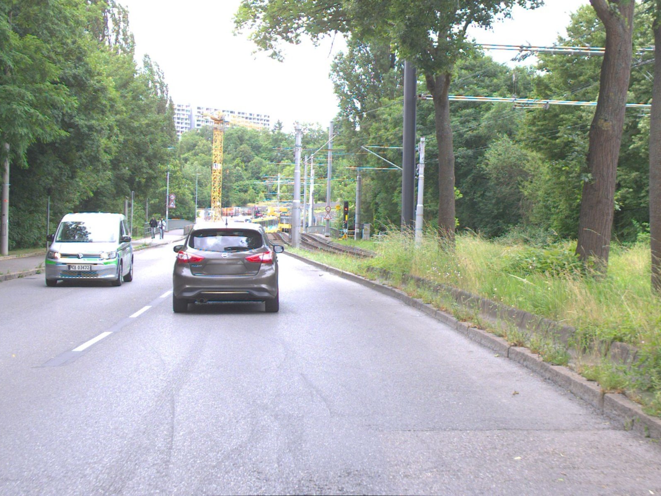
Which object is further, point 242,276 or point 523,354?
point 242,276

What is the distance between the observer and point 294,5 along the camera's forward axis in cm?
3090

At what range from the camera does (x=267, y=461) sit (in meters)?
9.04

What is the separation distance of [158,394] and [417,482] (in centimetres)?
448

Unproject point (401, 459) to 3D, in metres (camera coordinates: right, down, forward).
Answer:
(0.46, 1.36, 9.18)

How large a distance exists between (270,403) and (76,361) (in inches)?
166

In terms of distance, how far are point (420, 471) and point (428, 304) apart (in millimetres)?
16543

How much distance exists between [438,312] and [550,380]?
9751 millimetres

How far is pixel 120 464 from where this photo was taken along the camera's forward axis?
29.1 feet

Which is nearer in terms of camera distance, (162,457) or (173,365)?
(162,457)

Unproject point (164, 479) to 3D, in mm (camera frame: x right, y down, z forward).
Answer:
(-986, 1365, 8407)

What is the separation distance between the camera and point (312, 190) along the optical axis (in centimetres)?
7464

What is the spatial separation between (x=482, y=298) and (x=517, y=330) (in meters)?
4.59

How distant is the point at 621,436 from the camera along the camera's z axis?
10255 mm

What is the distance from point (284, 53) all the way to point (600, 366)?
891 inches

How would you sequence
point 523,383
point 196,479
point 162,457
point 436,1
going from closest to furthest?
point 196,479
point 162,457
point 523,383
point 436,1

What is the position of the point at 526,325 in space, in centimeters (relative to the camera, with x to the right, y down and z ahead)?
(220, 86, 1597)

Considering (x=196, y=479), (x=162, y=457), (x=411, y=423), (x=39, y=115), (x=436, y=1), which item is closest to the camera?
(x=196, y=479)

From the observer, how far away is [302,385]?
43.4ft

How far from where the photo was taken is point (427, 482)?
847cm

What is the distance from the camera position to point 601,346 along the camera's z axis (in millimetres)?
13880

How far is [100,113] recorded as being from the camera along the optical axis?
53.2m

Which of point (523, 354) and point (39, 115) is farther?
point (39, 115)
